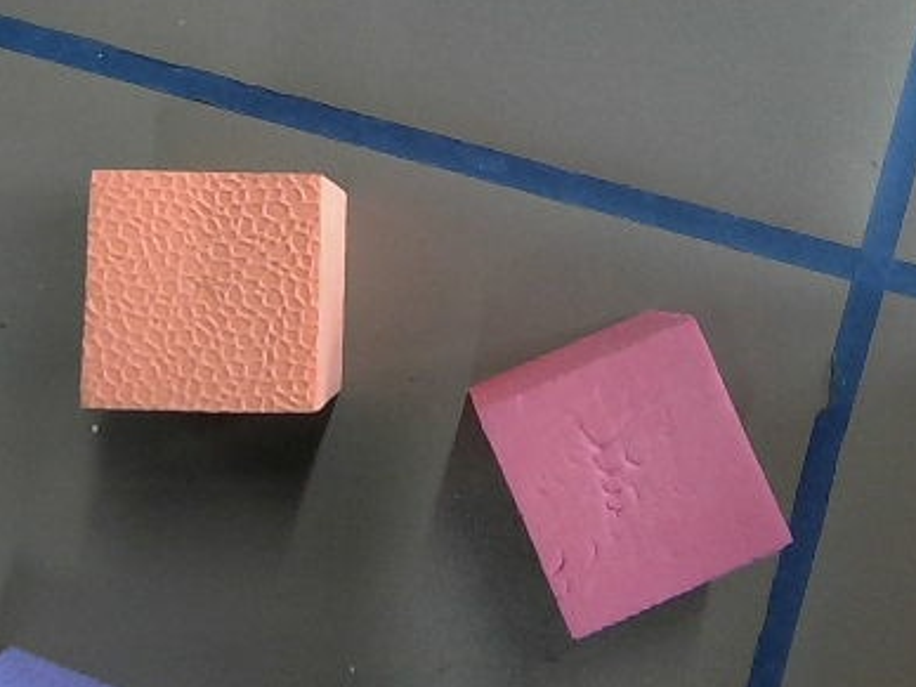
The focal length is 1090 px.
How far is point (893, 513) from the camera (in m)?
0.325
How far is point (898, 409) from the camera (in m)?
0.327
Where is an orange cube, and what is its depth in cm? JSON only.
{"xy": [216, 267], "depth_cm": 27.5}
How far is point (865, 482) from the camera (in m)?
0.326
